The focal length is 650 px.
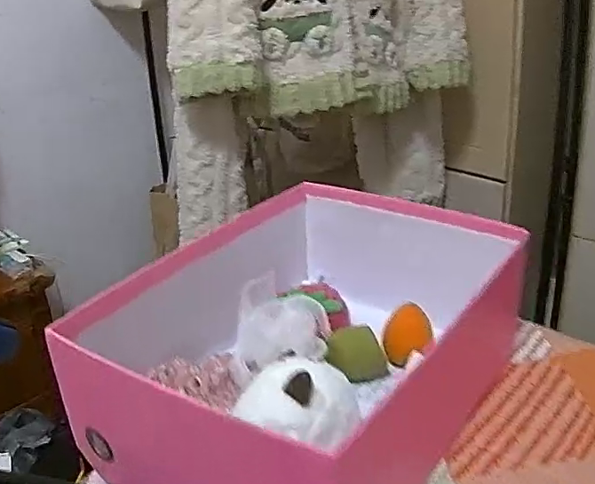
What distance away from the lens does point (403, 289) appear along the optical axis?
0.564 meters

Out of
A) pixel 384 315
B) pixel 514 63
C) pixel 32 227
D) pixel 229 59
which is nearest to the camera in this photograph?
pixel 384 315

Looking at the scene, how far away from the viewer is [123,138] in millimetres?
1585

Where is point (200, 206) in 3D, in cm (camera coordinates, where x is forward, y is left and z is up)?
(107.3, 15.8, 6.0)

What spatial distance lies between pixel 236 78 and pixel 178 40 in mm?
106

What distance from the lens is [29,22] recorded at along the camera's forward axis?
4.362ft

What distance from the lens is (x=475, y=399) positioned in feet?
1.476

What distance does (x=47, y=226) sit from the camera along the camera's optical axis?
1.493m

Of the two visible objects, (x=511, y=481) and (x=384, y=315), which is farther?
(x=384, y=315)

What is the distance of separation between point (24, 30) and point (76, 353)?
1.209 metres

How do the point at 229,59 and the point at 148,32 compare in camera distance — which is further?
the point at 148,32

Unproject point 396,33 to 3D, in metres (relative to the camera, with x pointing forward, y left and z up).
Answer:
(1.166, -0.172, 0.387)

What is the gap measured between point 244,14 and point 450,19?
0.407 metres

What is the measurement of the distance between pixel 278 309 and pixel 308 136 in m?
1.111

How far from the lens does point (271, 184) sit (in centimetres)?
164.4

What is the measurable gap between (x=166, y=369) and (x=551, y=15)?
3.716ft

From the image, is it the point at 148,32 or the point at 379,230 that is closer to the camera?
the point at 379,230

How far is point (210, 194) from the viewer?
3.501 ft

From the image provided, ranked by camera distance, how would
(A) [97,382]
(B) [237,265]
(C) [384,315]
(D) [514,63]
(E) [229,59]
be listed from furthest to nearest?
(D) [514,63], (E) [229,59], (C) [384,315], (B) [237,265], (A) [97,382]

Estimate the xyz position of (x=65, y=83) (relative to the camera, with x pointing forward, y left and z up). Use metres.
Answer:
(1.440, 0.534, 0.382)

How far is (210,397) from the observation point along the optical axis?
0.424 m

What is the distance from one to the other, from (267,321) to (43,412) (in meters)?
0.893

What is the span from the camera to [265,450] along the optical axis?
28.9 cm
